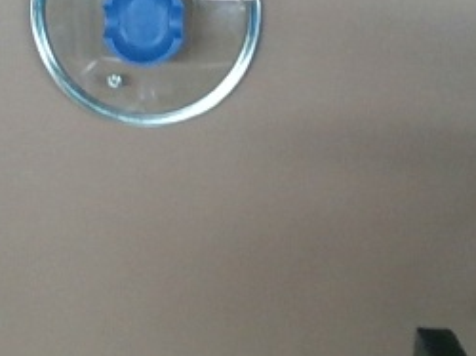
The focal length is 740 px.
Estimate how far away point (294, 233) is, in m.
0.614
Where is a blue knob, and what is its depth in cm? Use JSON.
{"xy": [143, 12], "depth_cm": 51.0}
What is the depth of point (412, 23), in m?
0.584
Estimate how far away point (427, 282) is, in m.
0.633
